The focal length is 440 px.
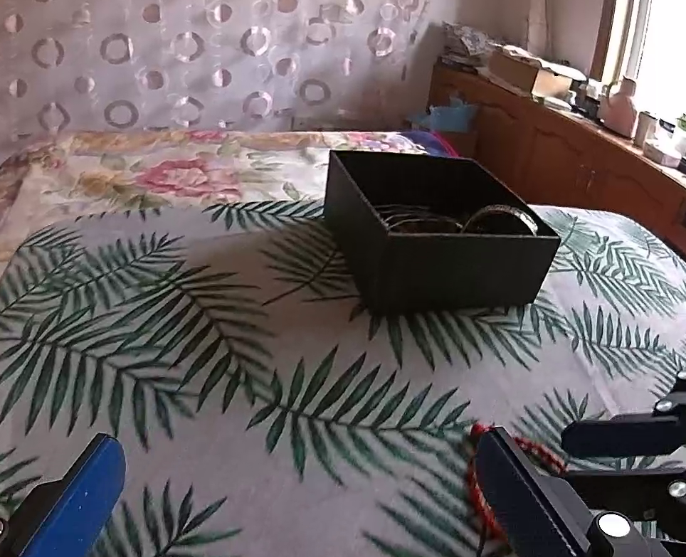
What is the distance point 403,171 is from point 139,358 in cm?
24.0

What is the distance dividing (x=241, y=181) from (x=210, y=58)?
3.608 ft

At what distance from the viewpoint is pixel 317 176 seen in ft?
3.832

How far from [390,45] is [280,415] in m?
2.210

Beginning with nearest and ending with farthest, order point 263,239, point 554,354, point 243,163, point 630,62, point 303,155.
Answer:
point 554,354 < point 263,239 < point 243,163 < point 303,155 < point 630,62

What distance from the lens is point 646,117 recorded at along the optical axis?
51.63 inches

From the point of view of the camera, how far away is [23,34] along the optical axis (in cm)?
132.5

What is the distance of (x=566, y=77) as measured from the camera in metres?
1.600

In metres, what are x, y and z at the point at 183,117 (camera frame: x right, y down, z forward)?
(-0.737, -0.779, 1.890)

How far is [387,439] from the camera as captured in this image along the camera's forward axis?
0.624 feet

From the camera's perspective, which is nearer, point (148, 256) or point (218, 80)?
point (148, 256)

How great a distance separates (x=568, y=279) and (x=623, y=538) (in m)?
0.307

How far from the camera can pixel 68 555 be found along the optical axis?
6.4 cm

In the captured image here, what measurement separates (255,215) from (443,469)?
0.239 m

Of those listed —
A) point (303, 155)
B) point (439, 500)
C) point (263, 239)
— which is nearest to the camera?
point (439, 500)

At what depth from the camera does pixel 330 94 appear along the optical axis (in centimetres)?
206.6

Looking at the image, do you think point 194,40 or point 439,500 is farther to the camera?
point 194,40

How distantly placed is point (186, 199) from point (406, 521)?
917mm

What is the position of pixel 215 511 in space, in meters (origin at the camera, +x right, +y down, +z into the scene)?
(-0.049, 0.091, 0.149)

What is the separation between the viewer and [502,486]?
94 millimetres

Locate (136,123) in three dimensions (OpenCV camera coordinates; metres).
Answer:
(-0.947, -0.750, 1.808)

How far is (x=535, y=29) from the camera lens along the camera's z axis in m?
1.801

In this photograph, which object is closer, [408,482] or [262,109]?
[408,482]
